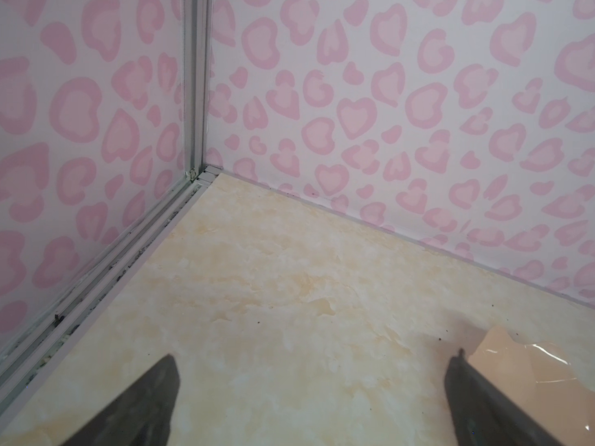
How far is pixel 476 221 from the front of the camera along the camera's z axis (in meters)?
0.564

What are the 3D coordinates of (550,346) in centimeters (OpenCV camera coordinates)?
(37.1, 16.8, 38.8)

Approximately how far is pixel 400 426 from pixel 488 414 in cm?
32.4

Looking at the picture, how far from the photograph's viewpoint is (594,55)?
37.5cm

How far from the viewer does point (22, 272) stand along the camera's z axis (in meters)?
0.328

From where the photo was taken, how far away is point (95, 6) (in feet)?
1.007

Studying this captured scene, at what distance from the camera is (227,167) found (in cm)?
62.5

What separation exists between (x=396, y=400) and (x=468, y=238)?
1.293 feet

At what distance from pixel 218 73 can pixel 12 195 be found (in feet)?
1.157

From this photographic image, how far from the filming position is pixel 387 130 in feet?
1.642

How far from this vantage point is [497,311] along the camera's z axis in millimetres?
501

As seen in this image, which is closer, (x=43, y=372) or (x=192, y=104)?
(x=43, y=372)

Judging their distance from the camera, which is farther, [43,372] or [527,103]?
[527,103]

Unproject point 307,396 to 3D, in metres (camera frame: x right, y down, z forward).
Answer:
(0.013, 0.191, 0.329)

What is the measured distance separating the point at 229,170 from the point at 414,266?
44.0cm

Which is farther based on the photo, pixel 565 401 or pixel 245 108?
pixel 245 108

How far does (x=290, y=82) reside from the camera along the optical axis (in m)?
0.491

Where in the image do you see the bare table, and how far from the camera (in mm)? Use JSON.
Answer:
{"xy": [287, 310], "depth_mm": 401}
